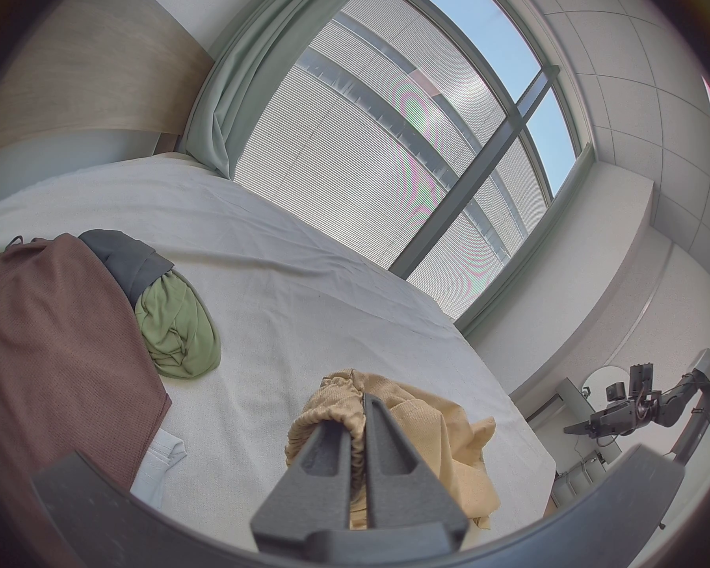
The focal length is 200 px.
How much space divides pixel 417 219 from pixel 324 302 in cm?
117.0

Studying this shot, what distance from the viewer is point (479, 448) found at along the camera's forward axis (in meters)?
0.261

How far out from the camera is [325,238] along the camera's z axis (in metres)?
1.049

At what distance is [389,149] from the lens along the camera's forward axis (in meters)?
1.083

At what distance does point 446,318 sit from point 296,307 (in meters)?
1.224

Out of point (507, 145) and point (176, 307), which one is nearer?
point (176, 307)

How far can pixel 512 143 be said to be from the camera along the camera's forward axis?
116.9cm

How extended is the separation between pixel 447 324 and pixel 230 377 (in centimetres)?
126.9

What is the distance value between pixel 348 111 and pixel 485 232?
1.375m

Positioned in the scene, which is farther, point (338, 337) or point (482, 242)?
point (482, 242)

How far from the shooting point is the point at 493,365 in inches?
62.87

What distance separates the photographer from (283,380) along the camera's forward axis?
26.1 centimetres

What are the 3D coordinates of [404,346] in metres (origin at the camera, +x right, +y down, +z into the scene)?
(0.147, 0.187, 0.585)

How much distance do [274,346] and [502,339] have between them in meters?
2.051

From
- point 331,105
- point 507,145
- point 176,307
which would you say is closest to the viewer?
point 176,307

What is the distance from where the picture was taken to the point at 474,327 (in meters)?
1.836

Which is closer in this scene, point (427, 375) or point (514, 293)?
point (427, 375)

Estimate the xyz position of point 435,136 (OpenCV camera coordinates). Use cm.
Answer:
(52.2, -95.8, 110.6)

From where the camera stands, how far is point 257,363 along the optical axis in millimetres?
258

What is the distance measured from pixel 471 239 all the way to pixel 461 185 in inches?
17.53

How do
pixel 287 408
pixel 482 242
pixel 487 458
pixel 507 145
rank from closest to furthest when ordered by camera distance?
1. pixel 287 408
2. pixel 487 458
3. pixel 507 145
4. pixel 482 242

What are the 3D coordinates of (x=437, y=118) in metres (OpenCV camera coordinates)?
(0.526, -1.059, 1.038)

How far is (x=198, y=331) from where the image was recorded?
0.661ft
